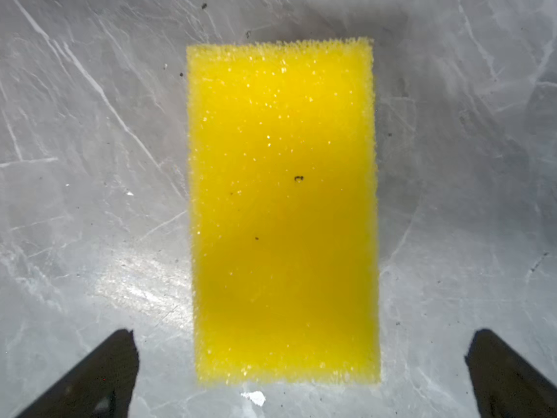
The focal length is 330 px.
(1) Do the fingers need to come up or go down in the wrist cam's view to aim at the yellow foam sponge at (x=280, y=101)? Answer in JSON.
Solution: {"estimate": "up"}
(2) So is the yellow foam sponge left of the fingers, or right of them? Answer in JSON.
Solution: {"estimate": "left"}
